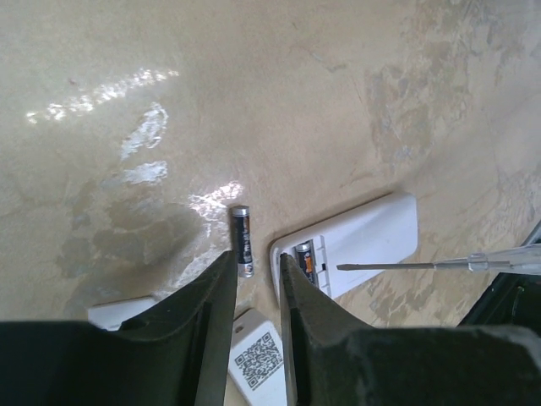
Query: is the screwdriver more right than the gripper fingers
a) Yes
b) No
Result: a
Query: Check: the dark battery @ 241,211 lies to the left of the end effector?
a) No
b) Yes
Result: b
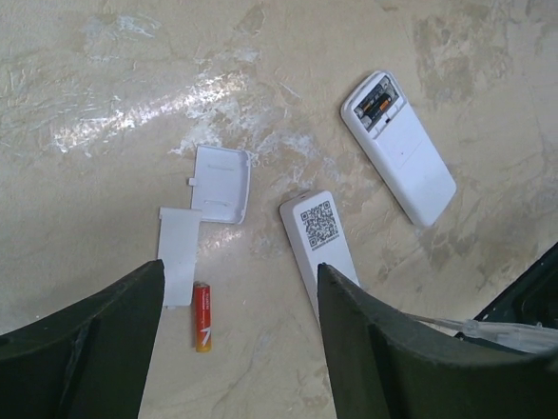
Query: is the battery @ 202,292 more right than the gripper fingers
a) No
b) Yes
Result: a
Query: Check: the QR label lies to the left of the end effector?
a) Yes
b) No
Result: b
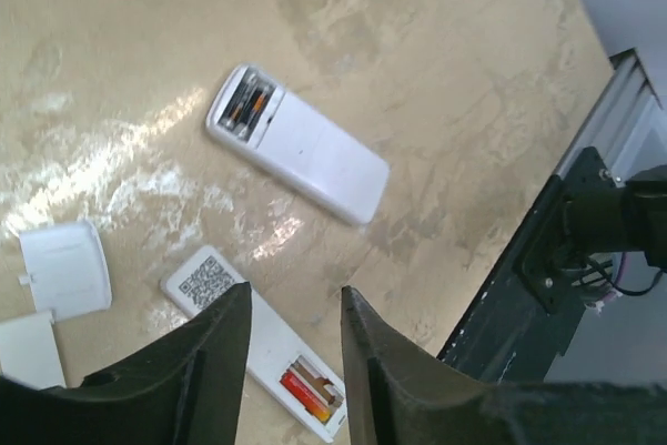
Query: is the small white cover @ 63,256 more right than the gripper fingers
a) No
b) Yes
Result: a
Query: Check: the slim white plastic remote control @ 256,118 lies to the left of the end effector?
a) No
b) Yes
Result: b
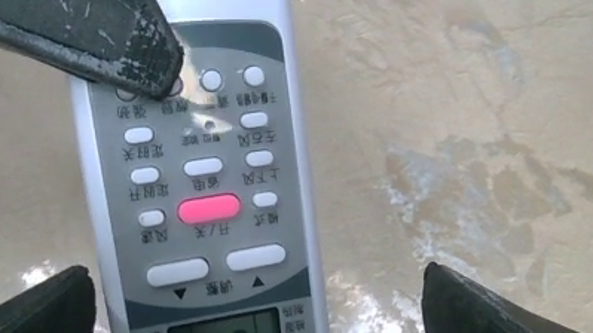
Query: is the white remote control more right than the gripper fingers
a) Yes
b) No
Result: b
